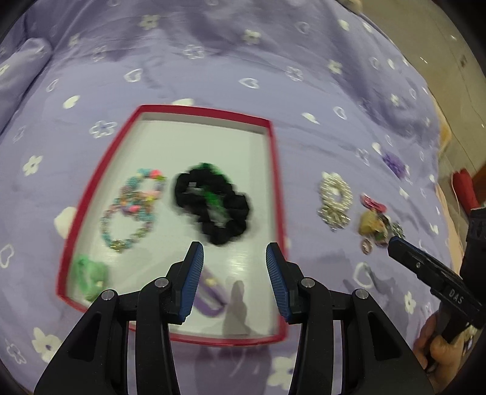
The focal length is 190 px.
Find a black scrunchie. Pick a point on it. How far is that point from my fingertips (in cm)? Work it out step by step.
Where the fingertips would meet: at (234, 249), depth ≈ 13.1 cm
Black scrunchie: at (213, 183), depth ≈ 18.8 cm
Forward = object depth - fingertip depth = 18.8 - 13.1 = 5.7 cm
Right of the fingertips ≈ -2.1 cm
Down from the fingertips ≈ -5.2 cm
Straight-line distance = sqrt(forward^2 + right^2 + down^2) = sqrt(5.7^2 + (-2.1)^2 + (-5.2)^2) = 8.0 cm
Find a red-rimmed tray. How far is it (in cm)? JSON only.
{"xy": [169, 139], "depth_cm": 24.8}
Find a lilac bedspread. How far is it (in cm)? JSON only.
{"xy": [309, 66], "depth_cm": 36.9}
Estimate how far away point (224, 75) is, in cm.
32.3
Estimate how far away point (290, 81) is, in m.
0.37
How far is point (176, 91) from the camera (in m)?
0.29
